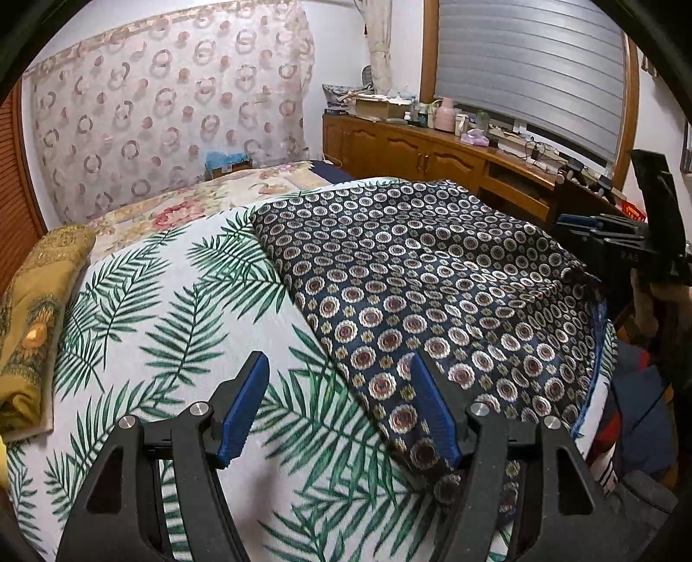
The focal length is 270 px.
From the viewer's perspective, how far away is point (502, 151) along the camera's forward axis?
3.851 ft

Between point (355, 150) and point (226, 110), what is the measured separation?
102.9cm

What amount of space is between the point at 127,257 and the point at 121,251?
2.9 centimetres

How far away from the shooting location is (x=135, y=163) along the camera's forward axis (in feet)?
4.34

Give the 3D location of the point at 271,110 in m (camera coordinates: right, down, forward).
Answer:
(-0.523, -1.396, 1.680)

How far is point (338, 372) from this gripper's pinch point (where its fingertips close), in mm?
49

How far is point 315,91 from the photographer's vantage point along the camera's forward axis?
5.767 feet

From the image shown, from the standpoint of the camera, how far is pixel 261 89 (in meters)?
1.53

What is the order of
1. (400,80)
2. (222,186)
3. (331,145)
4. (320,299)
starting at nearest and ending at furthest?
(320,299) → (222,186) → (400,80) → (331,145)

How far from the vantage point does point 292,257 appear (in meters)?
0.24

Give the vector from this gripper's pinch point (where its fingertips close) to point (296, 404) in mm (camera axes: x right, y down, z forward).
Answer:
(-26, 36, 25)

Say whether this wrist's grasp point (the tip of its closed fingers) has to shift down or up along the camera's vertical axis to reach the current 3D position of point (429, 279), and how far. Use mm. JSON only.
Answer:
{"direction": "up", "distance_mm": 45}

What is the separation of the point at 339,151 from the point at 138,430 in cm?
223.7

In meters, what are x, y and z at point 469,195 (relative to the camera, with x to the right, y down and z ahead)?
(0.174, -0.128, 0.314)

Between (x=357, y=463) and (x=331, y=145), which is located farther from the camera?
(x=331, y=145)

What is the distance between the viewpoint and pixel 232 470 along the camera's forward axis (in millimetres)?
118

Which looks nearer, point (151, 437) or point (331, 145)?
point (151, 437)

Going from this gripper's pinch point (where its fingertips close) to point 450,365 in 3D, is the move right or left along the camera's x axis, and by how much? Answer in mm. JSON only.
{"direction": "right", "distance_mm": 69}

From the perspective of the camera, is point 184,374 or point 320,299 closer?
point 184,374

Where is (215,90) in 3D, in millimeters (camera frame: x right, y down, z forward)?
(-886, -1432, 1360)

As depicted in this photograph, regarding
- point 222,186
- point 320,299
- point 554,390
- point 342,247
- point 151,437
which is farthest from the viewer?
point 222,186

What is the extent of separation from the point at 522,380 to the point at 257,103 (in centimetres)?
220.0

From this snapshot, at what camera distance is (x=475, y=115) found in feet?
4.26

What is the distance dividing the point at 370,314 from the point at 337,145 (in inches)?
83.92

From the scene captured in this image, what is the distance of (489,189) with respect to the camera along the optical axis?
3.664 feet

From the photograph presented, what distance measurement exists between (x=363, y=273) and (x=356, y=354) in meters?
0.07

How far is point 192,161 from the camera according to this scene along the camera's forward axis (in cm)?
159.9
